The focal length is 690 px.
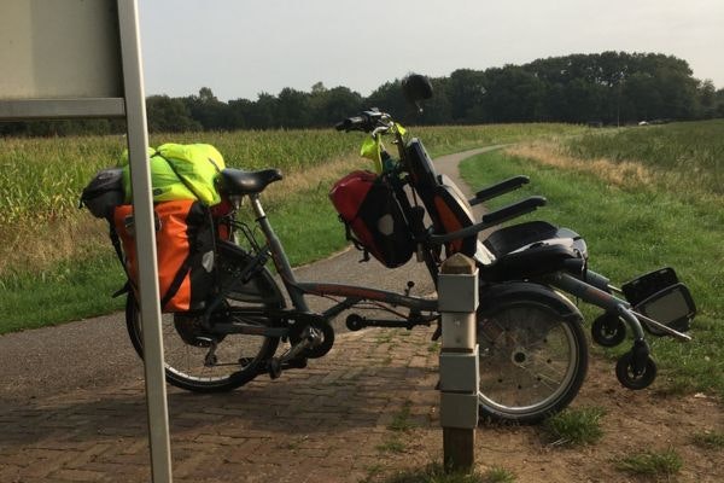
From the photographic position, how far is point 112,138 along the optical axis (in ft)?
67.4

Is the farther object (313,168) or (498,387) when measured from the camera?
(313,168)

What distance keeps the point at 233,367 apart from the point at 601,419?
228 cm

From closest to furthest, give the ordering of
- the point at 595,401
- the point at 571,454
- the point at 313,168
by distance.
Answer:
the point at 571,454 → the point at 595,401 → the point at 313,168

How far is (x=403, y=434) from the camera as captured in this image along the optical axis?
12.1ft

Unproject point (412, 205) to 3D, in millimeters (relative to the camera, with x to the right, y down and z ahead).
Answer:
(288, -205, 3955)

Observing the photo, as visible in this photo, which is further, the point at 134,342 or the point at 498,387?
the point at 134,342

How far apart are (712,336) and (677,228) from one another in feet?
17.2

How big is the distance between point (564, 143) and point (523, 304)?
34269 millimetres

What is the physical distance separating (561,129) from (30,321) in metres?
76.8

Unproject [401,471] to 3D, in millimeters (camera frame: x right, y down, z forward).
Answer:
(184, 1078, 3225)

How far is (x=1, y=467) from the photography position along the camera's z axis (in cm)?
348

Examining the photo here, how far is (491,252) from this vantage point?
4297 millimetres

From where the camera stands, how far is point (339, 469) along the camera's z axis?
330cm

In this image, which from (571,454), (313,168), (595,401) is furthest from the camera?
(313,168)

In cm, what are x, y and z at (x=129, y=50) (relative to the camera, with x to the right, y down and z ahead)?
(-77, -64, 229)

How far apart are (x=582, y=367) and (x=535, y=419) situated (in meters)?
0.38

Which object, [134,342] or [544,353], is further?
[134,342]

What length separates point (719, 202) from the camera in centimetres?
1362

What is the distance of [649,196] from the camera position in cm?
1412

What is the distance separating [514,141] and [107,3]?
49.5 m

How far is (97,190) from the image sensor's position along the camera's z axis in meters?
3.68

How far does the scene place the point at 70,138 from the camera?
20281mm
